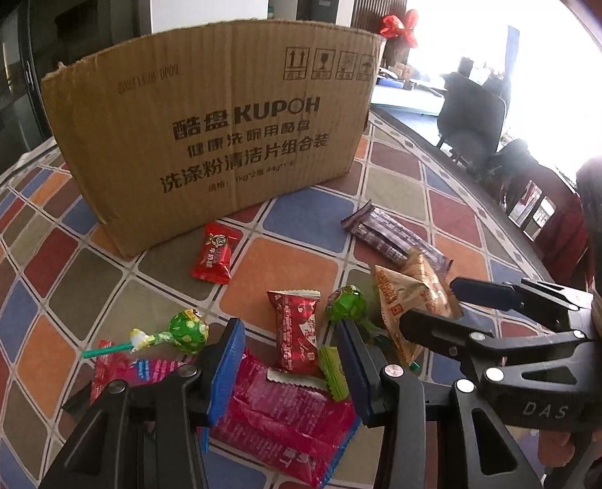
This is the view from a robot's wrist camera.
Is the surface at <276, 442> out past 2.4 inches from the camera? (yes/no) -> yes
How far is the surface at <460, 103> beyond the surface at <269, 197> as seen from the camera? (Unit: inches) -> 28.4 inches
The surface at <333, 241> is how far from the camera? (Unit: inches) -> 7.7 inches
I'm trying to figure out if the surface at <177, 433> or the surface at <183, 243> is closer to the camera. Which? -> the surface at <177, 433>
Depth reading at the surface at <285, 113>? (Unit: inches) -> 6.0 inches
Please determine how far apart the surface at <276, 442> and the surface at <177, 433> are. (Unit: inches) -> 2.8 inches
